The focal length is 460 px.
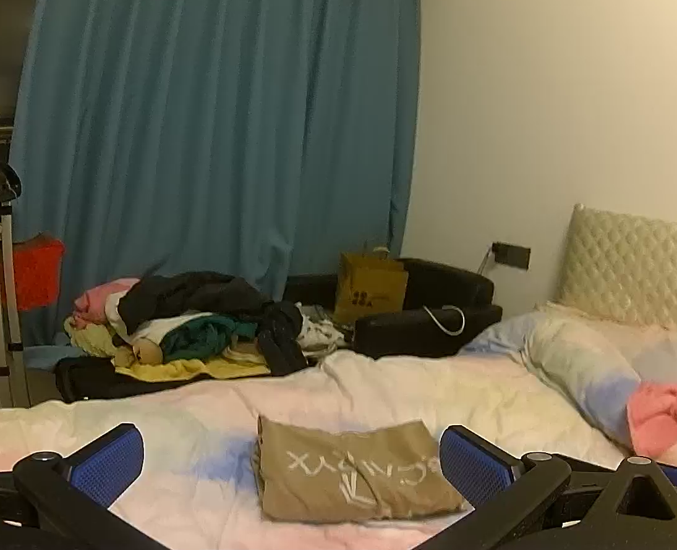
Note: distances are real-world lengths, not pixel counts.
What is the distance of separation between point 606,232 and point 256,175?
141.5 centimetres

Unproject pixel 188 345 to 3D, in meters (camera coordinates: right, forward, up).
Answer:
(-0.469, 1.390, -0.217)

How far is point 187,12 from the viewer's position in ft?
5.55

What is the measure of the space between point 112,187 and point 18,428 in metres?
1.29

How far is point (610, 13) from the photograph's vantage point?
1384 mm

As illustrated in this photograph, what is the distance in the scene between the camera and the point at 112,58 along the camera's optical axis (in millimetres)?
1565

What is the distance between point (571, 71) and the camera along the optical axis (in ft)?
5.08

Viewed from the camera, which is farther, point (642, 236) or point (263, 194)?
point (263, 194)

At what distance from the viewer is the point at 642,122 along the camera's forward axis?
1346mm

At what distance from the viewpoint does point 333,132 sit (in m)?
2.16

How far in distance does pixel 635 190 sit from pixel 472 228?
75.2 centimetres

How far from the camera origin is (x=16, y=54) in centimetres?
144.6

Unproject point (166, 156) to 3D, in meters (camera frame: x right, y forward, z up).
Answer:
(-0.691, 1.758, 0.498)

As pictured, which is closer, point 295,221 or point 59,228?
point 59,228

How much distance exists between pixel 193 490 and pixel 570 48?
1.94 m

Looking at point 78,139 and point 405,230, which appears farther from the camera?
point 405,230

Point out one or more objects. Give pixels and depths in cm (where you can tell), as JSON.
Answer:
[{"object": "black sofa", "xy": [417, 308]}, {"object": "paper bag", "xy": [370, 283], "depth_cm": 198.2}, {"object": "pale bedspread", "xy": [190, 426], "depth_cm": 72.4}, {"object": "folded tan garment", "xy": [355, 471]}, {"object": "pillows", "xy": [591, 364]}]

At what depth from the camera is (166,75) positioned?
5.480 feet
